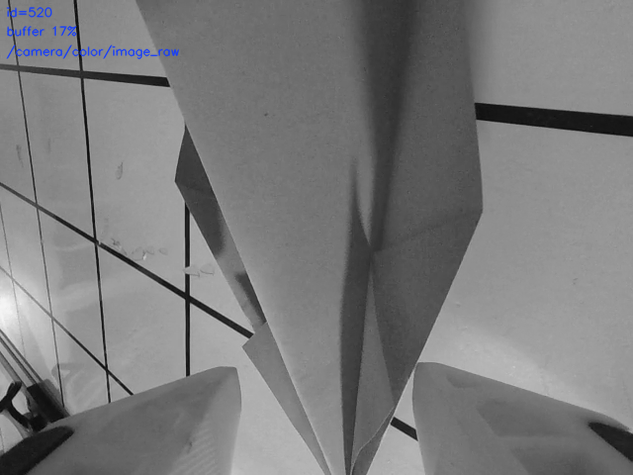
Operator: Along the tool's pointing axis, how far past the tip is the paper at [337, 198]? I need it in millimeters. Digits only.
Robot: 28
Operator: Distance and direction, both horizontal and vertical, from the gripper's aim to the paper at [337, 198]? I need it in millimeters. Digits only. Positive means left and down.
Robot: -3, -37
